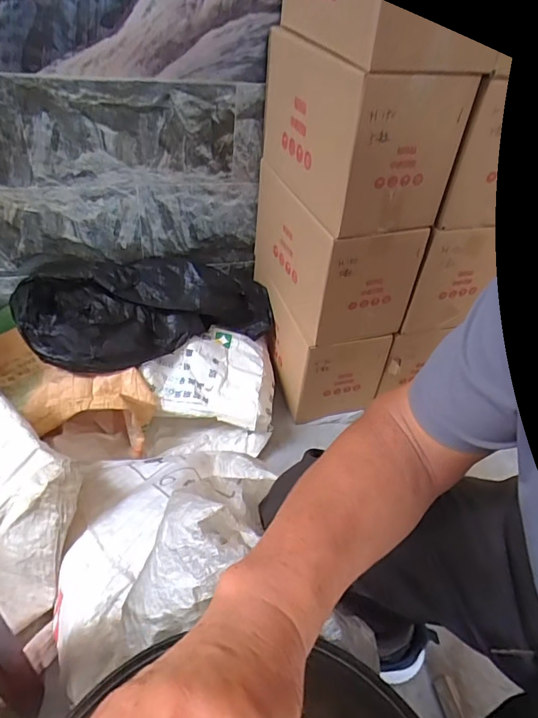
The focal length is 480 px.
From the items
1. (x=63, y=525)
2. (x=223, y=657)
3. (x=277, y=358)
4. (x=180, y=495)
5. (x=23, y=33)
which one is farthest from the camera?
(x=277, y=358)

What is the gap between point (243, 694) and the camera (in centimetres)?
17.5

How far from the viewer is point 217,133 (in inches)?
41.62

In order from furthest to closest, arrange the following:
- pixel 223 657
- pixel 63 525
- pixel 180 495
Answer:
pixel 63 525 > pixel 180 495 > pixel 223 657

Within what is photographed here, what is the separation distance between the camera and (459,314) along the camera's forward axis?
1029 millimetres

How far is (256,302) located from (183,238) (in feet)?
0.78

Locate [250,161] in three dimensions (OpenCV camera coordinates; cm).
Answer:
(-4.3, -46.7, 112.4)

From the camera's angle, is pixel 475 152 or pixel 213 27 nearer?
pixel 475 152

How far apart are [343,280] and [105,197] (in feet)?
1.83

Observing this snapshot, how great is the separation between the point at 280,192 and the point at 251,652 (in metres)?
0.93

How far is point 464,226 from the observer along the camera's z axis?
2.840ft

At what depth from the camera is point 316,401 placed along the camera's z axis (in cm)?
107.0

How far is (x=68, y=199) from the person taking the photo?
1.00m

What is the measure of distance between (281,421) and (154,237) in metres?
0.53

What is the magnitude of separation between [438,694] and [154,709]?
714 millimetres

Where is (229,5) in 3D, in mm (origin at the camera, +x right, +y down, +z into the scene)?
(-84, -755, 1014)

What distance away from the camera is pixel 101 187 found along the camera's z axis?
1.01 meters

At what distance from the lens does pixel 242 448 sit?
100.2 cm

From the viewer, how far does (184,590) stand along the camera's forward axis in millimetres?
375

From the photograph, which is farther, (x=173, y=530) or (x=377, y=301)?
(x=377, y=301)

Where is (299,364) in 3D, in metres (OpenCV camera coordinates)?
(0.065, 0.011, 1.026)

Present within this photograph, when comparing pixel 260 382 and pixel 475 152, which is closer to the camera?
pixel 475 152

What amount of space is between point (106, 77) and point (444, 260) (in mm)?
731
